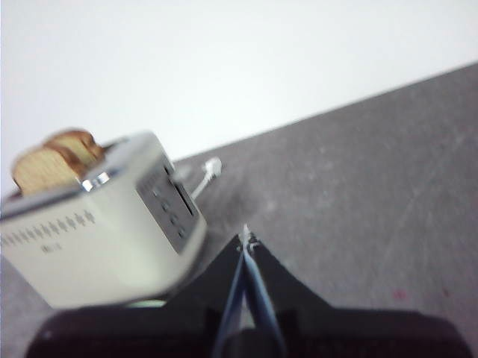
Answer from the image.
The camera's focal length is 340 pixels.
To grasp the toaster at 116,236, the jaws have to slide left.
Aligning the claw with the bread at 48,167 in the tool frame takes 0.24 meters left and 0.07 meters down.
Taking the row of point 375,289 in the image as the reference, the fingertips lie above it.
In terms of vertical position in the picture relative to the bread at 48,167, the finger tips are further down.
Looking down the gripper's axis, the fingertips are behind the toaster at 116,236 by 0.22 meters.
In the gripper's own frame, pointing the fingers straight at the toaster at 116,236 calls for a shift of 0.14 meters left and 0.13 meters down.
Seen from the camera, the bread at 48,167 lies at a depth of 0.42 meters.
